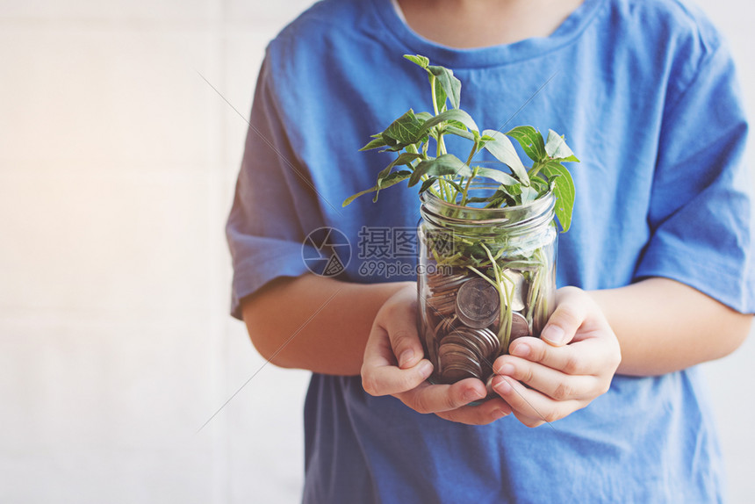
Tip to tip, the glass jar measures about 0.119 meters.
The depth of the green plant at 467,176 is 0.512 meters.
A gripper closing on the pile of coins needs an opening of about 0.075 meters.
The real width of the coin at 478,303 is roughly 0.026 meters.
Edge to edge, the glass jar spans 0.082 meters.
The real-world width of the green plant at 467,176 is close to 0.130 meters.
